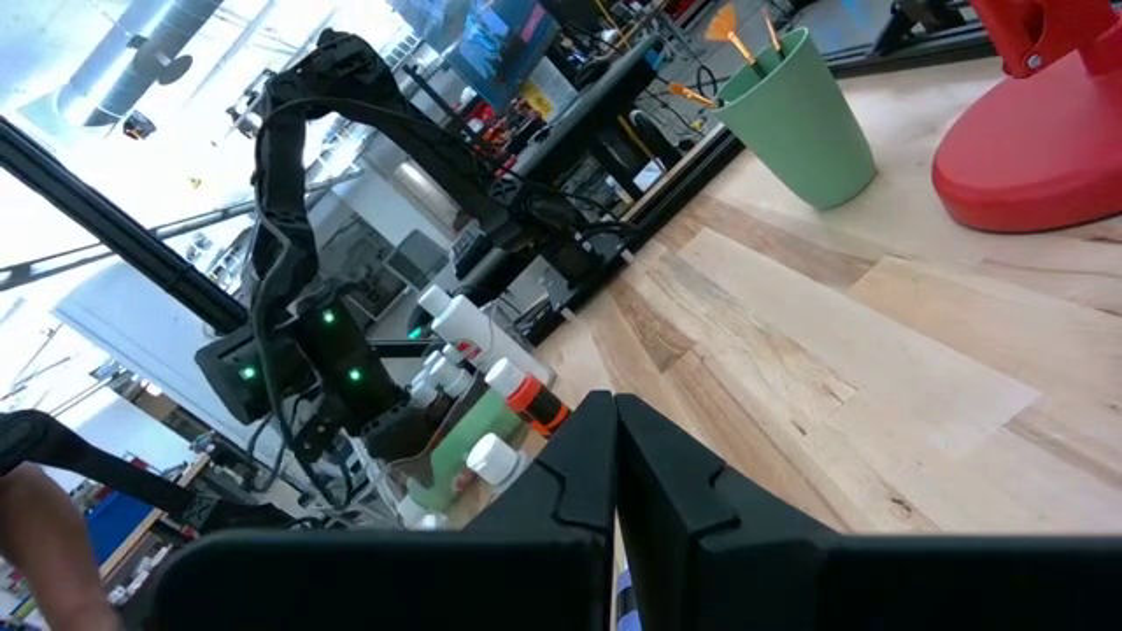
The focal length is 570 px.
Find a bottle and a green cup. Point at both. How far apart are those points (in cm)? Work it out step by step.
Bottle: at (465, 326), depth ≈ 59.5 cm
Green cup: at (784, 113), depth ≈ 41.0 cm
Offset in the image plane ≈ 30.4 cm
Depth offset = 59.5 - 41.0 = 18.5 cm
Straight-line distance = √(offset in the image plane² + depth offset²) = √(30.4² + 18.5²) = 35.6 cm
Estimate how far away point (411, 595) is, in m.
0.036
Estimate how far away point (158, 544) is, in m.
2.835
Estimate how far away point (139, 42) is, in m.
3.719
